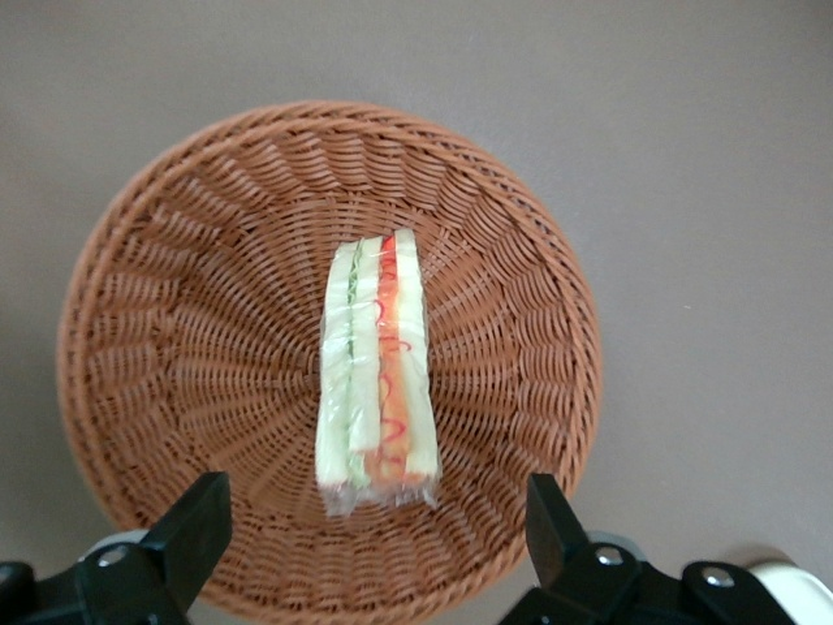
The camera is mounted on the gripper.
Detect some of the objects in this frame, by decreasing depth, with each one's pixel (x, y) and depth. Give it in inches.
white cylindrical object: [802, 595]; 13.8 in
brown wicker basket: [188, 347]; 12.2 in
wrapped sandwich: [376, 440]; 7.8 in

